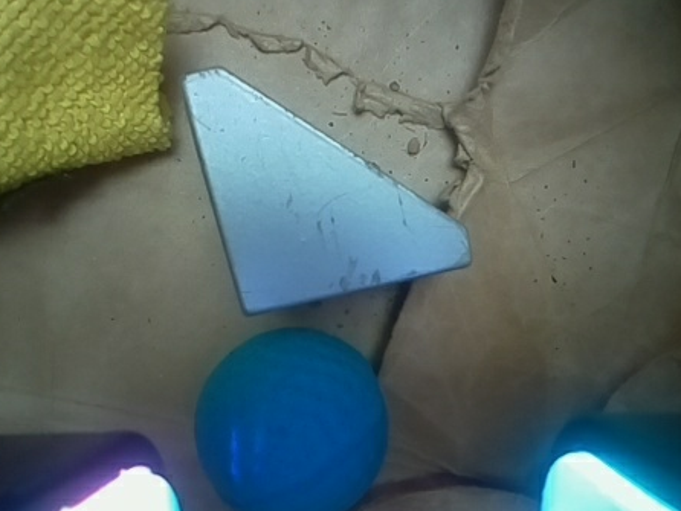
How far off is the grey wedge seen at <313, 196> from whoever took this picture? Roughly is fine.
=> 0.09 meters.
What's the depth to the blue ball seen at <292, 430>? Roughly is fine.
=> 0.09 meters.
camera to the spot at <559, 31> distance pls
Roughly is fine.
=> 0.11 meters.
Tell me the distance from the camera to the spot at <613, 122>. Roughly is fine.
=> 0.12 meters.
